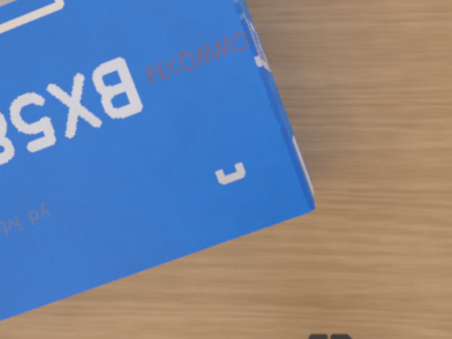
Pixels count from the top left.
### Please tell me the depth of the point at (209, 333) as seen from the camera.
13.6 centimetres

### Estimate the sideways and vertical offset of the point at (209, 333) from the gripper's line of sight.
Left by 3.1 centimetres, up by 0.1 centimetres

